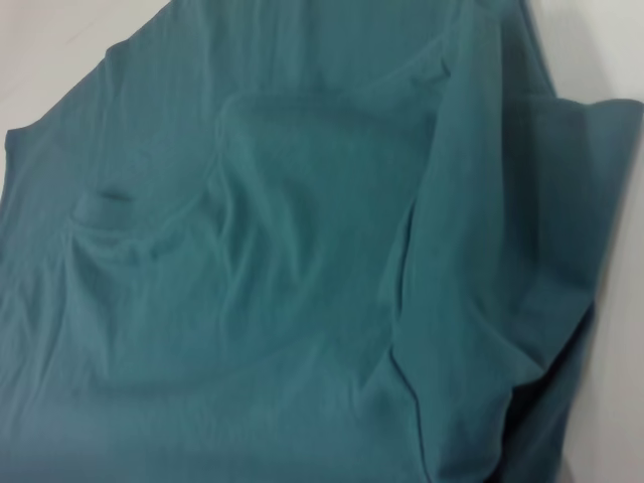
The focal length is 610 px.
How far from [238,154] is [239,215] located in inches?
1.50

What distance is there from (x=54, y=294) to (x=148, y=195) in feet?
0.404

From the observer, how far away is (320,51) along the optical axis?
0.345 m

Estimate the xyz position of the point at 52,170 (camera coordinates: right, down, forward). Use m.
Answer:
(-0.246, -0.065, 0.549)

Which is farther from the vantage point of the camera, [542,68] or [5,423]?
[5,423]

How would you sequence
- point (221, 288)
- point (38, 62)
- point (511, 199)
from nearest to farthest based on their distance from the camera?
point (511, 199), point (221, 288), point (38, 62)

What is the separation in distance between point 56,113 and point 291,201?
14.42 inches

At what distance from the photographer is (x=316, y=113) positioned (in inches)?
13.02

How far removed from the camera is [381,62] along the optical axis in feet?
1.046

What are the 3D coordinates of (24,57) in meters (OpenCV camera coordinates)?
(-0.354, -0.217, 0.718)

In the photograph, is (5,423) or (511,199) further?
(5,423)

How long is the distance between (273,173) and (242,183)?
0.088 feet

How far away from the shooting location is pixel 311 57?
0.349 meters

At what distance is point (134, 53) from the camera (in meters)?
0.510

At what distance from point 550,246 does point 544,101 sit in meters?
0.062

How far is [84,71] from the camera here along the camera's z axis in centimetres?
57.4

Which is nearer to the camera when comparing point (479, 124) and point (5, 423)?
point (479, 124)

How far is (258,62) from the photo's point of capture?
38.4 cm

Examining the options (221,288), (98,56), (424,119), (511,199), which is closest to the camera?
(511,199)

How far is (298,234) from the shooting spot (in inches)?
12.57

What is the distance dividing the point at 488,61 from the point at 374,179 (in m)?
0.075

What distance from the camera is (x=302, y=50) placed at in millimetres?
355

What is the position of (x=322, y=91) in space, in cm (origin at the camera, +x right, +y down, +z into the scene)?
(-0.3, -8.4, 33.8)
